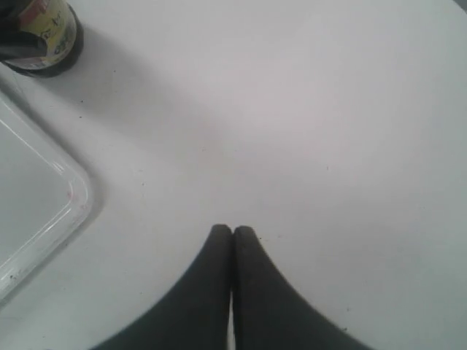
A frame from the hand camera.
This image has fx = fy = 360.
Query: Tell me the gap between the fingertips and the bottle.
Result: approx. 16.9 cm
